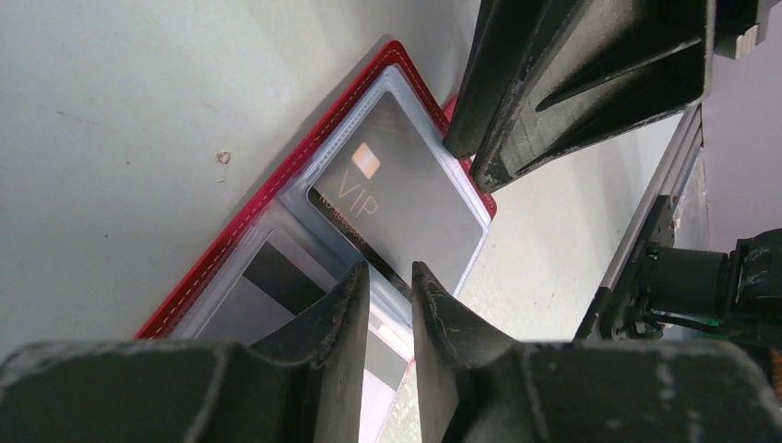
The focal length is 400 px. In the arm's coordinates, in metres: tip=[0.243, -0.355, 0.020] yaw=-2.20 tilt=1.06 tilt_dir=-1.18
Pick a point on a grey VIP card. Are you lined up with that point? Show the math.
Grey VIP card: at (384, 193)
Spot straight below the gripper: (383, 269)
Error right in the picture ≈ 0.000 m
Error up in the picture ≈ 0.029 m
Picture right, in the arm's axes = (cos(yaw), sin(yaw)) = (cos(-2.20), sin(-2.20)) = (-0.589, -0.808)
Picture up, in the arm's axes = (-sin(yaw), cos(yaw)) = (0.808, -0.589)
Move = error right * picture right + error up * picture up = 0.000 * (-0.589, -0.808) + 0.029 * (0.808, -0.589) = (0.023, -0.017) m
Goal = tip + move = (0.243, -0.355) + (0.023, -0.017) = (0.266, -0.372) m
Length of the move = sqrt(0.023^2 + (-0.017)^2) = 0.029 m
Lined up (within 0.02 m)? 0.029 >= 0.02, so no
